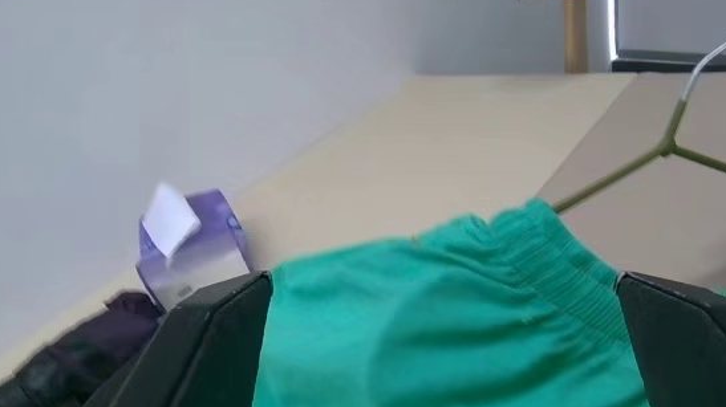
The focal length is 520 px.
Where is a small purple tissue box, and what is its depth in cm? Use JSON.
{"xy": [213, 255], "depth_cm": 48.4}
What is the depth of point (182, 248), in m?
0.471
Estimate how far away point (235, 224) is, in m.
0.521
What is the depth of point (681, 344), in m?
0.082
